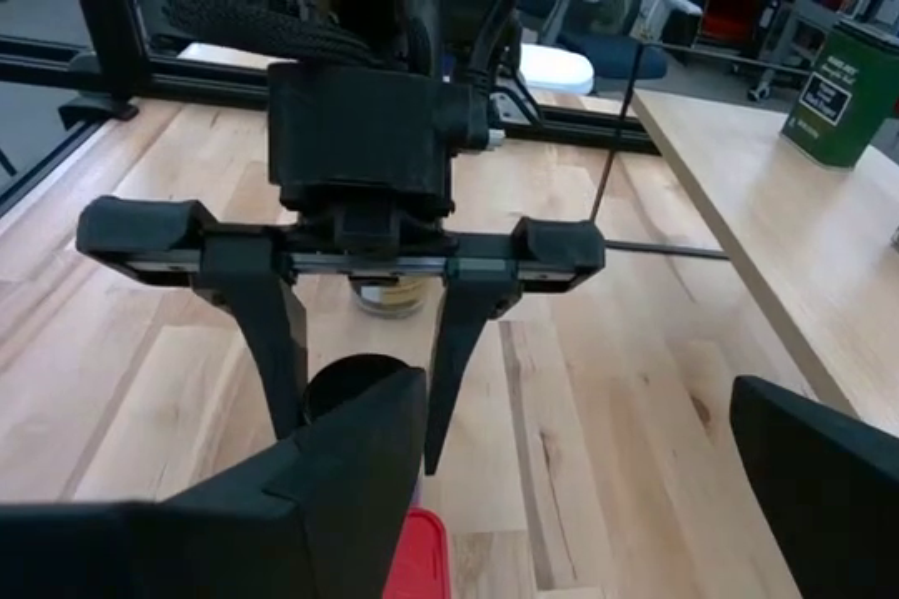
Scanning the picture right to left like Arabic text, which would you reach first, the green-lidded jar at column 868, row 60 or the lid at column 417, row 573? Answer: the green-lidded jar
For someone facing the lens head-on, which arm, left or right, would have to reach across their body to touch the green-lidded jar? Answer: right
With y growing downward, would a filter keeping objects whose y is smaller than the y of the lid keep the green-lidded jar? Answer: yes
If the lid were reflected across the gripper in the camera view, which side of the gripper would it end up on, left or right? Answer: right
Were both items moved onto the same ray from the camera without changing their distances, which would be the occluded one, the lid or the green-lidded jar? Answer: the green-lidded jar
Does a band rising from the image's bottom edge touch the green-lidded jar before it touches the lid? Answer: no
